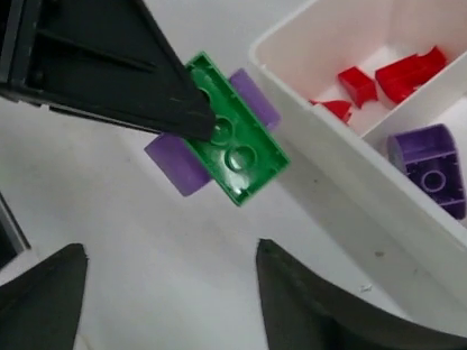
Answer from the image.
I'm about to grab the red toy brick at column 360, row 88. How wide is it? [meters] 0.020
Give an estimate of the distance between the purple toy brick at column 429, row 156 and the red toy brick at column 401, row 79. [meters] 0.092
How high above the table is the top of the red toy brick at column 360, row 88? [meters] 0.021
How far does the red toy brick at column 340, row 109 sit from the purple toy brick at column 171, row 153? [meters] 0.184
